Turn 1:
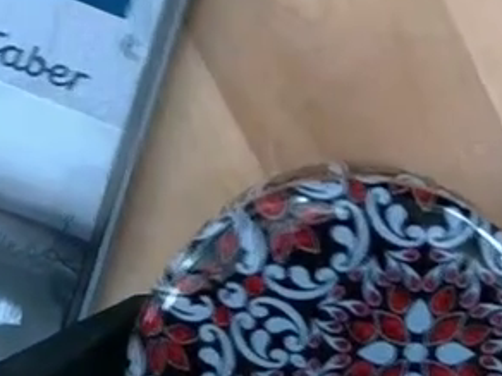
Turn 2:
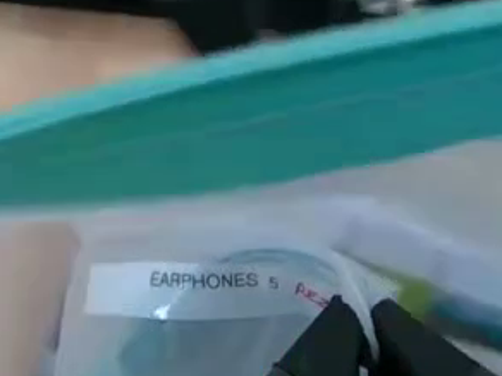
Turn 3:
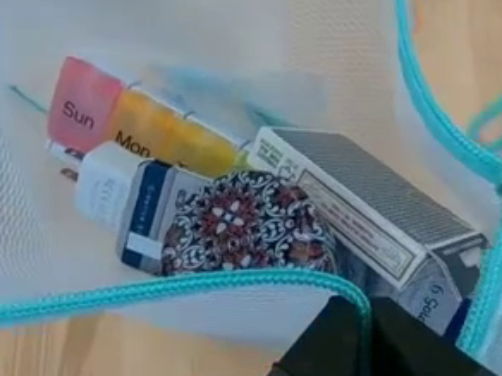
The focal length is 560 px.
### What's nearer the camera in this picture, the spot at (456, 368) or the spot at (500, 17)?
spot at (456, 368)

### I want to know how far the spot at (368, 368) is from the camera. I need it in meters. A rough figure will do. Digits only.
0.09

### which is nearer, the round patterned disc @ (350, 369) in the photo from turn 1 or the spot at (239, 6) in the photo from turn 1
round patterned disc @ (350, 369) in the photo from turn 1

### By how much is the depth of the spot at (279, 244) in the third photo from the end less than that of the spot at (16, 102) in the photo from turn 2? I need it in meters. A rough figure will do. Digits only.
0.19

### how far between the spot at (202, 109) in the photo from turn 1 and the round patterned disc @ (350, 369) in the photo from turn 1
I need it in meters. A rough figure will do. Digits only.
0.05

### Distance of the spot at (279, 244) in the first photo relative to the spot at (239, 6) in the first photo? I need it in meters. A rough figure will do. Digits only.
0.05

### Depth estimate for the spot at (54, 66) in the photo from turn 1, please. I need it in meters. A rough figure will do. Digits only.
0.10

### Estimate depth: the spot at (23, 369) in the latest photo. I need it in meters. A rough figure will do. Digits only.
0.34

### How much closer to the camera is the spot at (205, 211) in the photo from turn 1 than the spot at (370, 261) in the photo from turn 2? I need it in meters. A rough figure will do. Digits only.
0.07

